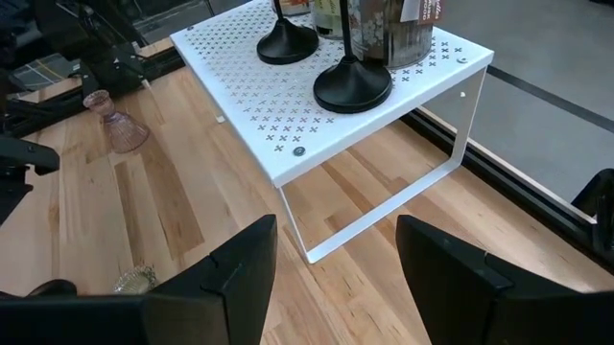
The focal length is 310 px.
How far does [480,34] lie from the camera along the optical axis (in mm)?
2128

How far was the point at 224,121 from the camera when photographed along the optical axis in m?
0.534

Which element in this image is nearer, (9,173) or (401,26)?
(401,26)

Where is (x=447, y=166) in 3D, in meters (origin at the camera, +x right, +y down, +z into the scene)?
(0.170, -0.009, 0.393)

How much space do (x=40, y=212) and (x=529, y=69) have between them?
225.8 centimetres

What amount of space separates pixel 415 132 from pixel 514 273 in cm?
39.9

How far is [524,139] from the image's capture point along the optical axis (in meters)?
1.488

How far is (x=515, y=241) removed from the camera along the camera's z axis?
0.320 m

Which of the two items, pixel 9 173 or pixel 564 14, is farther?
pixel 564 14

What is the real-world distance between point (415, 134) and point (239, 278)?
1.358 ft

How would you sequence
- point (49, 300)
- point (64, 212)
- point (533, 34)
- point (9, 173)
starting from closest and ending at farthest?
point (49, 300)
point (9, 173)
point (64, 212)
point (533, 34)

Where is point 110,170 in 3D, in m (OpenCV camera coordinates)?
(-0.331, -0.005, 0.504)

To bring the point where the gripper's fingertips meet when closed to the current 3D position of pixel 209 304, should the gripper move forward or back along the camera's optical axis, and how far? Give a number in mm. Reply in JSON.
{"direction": "back", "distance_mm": 58}

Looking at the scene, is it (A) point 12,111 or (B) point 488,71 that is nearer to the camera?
(A) point 12,111

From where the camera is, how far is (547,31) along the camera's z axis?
201.7 centimetres

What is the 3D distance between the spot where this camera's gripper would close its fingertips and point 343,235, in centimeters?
25.4

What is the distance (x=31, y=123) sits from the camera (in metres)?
0.607

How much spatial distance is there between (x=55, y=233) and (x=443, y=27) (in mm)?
2547

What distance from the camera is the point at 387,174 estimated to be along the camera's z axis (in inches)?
15.88

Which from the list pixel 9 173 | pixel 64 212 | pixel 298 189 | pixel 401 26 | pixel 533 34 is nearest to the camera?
pixel 401 26

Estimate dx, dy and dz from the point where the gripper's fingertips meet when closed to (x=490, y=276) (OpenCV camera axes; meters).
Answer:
(0.026, 0.003, -0.046)

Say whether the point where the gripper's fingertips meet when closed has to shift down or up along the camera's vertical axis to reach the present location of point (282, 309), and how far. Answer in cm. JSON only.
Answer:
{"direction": "down", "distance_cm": 12.1}

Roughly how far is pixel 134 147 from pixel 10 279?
240 millimetres

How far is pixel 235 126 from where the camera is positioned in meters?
0.272

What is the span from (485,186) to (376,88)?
20.9 centimetres

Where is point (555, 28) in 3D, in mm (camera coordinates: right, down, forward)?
(1598, -954, 2022)

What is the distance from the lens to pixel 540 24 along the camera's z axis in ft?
6.838
